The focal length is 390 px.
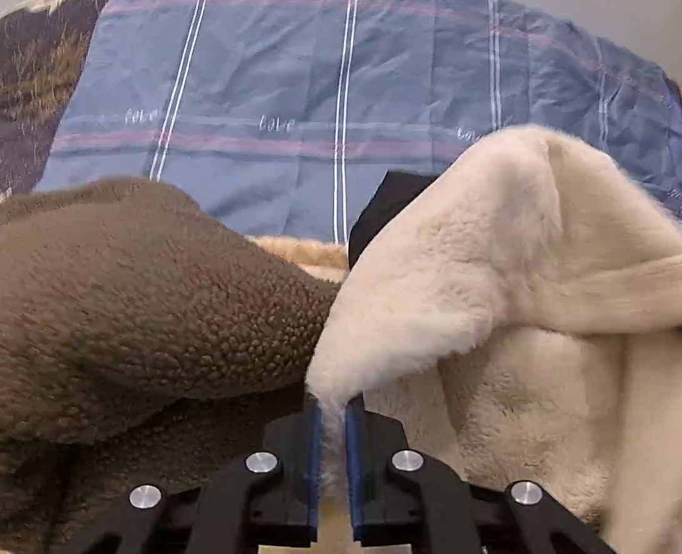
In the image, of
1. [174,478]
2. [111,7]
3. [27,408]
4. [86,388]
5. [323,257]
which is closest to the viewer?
[27,408]

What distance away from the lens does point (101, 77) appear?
569mm

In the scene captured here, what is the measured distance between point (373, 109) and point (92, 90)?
0.55 metres

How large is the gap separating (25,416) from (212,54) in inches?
28.46

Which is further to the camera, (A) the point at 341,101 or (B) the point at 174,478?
(A) the point at 341,101

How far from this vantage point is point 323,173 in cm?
63.7

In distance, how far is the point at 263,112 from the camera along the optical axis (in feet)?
2.08

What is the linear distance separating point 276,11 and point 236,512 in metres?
0.81

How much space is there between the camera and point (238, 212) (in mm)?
569

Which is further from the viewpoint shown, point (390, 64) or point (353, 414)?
point (390, 64)

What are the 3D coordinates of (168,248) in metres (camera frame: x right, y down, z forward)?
(-0.083, -0.014, 0.171)

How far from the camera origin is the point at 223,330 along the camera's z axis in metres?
0.14

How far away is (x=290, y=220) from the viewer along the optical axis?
0.59 meters

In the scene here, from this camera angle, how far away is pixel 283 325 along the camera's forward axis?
0.16 m

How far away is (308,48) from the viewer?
63.8 centimetres

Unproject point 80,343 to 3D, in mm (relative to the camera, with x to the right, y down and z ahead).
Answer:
(-89, 22, 108)

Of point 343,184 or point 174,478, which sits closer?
point 174,478

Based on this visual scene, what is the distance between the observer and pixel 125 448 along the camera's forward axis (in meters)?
0.13

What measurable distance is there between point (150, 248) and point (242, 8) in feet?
2.30

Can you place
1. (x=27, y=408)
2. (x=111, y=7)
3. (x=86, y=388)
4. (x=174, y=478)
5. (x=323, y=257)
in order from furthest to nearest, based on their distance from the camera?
(x=111, y=7), (x=323, y=257), (x=174, y=478), (x=86, y=388), (x=27, y=408)

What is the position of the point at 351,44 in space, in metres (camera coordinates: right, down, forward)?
(0.021, -0.455, 0.647)

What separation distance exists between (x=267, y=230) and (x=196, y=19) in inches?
19.01

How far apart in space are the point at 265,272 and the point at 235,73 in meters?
0.60
